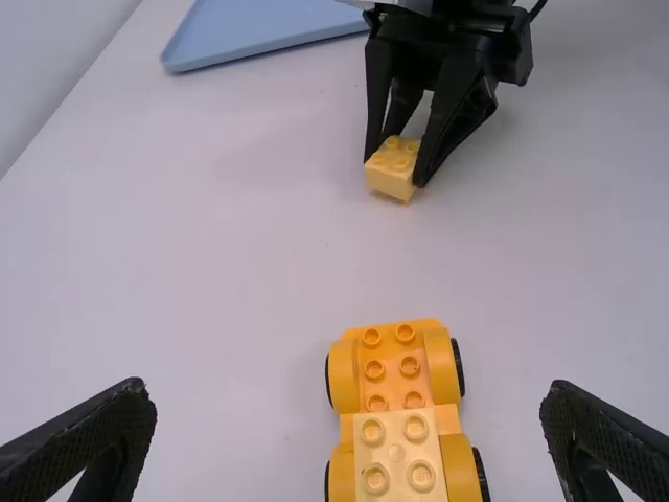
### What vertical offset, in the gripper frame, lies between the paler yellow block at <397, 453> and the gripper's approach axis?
2.2 inches down

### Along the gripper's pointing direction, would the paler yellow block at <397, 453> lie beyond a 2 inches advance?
No

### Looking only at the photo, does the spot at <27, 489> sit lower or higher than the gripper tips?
Lower

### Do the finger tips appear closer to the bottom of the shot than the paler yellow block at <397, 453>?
No

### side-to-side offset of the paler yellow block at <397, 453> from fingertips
0.8 inches to the right

